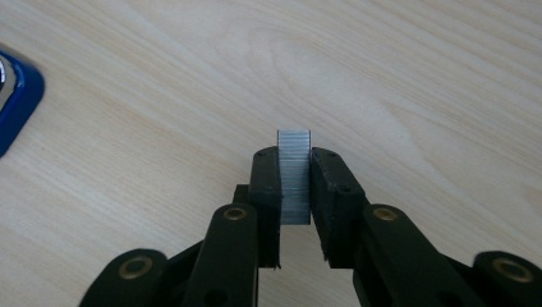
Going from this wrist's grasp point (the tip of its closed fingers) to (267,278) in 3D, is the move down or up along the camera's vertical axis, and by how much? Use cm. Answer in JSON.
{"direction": "down", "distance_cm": 5.5}

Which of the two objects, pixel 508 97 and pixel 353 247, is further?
pixel 508 97

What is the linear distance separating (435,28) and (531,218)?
0.374 feet

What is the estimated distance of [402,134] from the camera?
149 millimetres

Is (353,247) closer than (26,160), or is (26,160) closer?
(353,247)

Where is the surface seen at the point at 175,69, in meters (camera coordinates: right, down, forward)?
(-0.051, -0.045, 0.149)

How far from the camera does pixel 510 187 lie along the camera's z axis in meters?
0.147

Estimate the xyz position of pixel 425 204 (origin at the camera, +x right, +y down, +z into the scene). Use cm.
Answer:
(8.1, 2.7, 14.4)

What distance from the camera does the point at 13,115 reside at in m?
0.136

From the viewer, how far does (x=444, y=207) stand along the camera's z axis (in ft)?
0.474

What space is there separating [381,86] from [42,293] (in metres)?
0.201

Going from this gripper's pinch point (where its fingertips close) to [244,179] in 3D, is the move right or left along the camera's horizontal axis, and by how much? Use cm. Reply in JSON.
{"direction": "left", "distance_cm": 2.2}

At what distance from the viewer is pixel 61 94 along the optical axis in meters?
0.146

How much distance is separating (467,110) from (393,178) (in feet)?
0.188

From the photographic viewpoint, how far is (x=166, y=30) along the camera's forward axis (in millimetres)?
152

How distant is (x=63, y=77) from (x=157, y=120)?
0.185 feet

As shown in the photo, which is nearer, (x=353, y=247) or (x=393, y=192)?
(x=353, y=247)

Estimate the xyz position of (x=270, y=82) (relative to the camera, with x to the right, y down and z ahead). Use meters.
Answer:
(0.000, -0.038, 0.150)

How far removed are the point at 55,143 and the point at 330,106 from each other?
0.145m

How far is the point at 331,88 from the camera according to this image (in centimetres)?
15.0

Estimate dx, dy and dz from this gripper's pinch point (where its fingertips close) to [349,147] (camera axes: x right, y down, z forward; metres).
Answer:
(0.033, -0.009, 0.034)

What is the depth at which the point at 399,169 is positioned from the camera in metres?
0.146

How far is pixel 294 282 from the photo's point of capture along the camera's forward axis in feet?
0.451

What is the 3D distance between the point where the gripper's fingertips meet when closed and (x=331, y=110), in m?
0.053

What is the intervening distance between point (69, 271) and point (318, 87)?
0.514 feet
